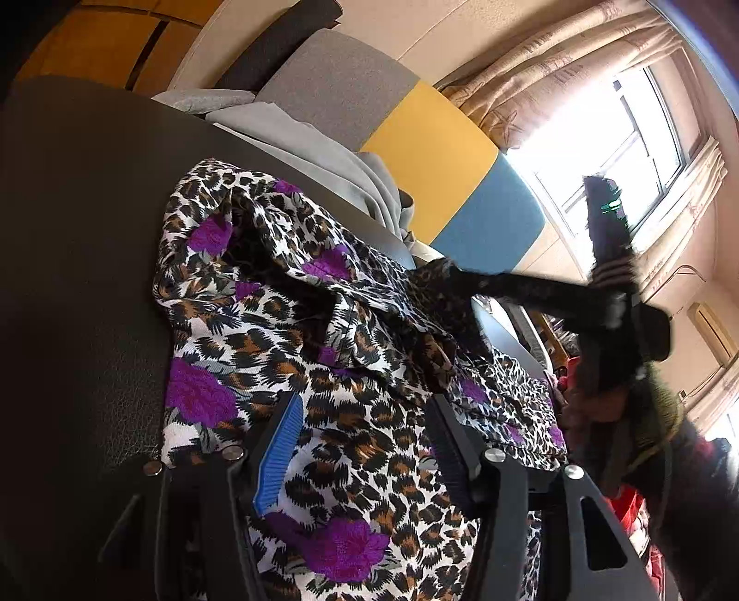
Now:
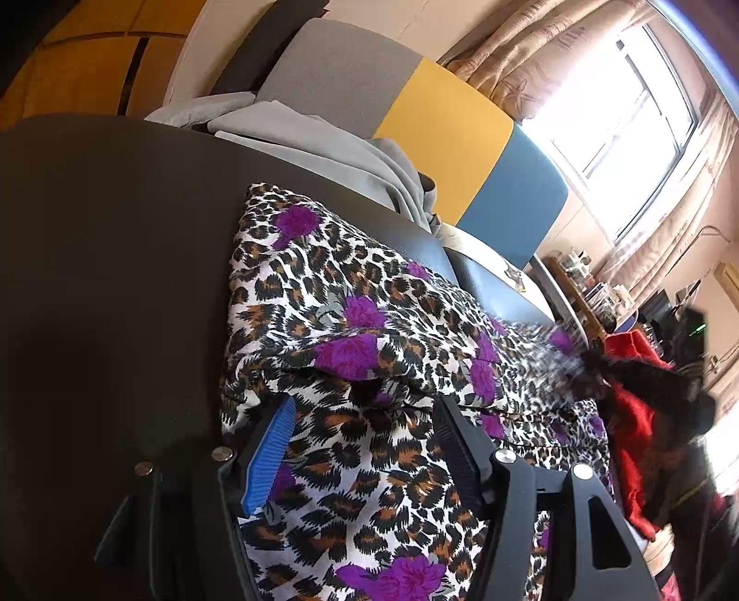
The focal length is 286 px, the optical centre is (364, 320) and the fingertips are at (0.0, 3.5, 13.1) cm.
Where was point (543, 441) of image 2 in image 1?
[498, 437]
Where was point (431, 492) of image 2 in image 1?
[373, 456]
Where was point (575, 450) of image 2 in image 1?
[531, 454]
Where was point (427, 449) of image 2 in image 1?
[371, 415]
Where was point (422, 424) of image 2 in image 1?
[368, 391]
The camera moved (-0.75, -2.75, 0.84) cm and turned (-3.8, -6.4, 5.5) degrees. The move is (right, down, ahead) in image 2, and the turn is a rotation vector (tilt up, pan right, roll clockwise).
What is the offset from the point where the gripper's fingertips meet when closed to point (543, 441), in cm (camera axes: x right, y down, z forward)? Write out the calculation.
In image 1: (498, 437)
Lens distortion: too large to triangulate
Depth ≈ 19.5 cm
Right of the camera ≈ 15.5 cm
Down from the camera ≈ 10.4 cm
Offset = (right, down, depth) - fingertips = (15.5, 10.4, 19.5) - (0.0, 3.5, 13.1) = (15.5, 6.9, 6.4) cm
Is that point where the fingertips would close? no
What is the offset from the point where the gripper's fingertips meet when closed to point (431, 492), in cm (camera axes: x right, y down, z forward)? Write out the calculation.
In image 1: (373, 456)
Lens distortion: too large to triangulate
Depth ≈ 11.8 cm
Right of the camera ≈ 3.2 cm
Down from the camera ≈ 8.3 cm
Offset = (right, down, depth) - fingertips = (3.2, 8.3, 11.8) - (0.0, 3.5, 13.1) = (3.2, 4.8, -1.3) cm
Is that point where the fingertips would close? no
